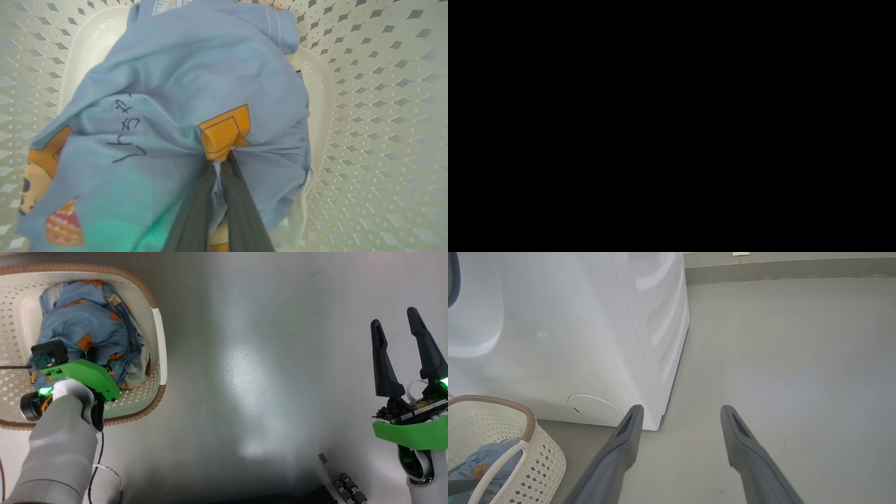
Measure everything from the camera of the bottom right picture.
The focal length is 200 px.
For the surface at (649, 479) versus the surface at (617, 262), the deeper object is the surface at (649, 479).
The distance between the camera and the washing machine at pixel (560, 335) comes out to 22.1cm.
The actual distance between the surface at (659, 279) and the washing machine at pixel (560, 335) is close to 19.8cm.
Seen from the camera, the surface at (659, 279) lies at a depth of 33.7cm.
Depth comparison of the surface at (462, 428) and the surface at (564, 320): the farther is the surface at (462, 428).
Seen from the camera, the surface at (528, 468) lies at a depth of 28.5cm.
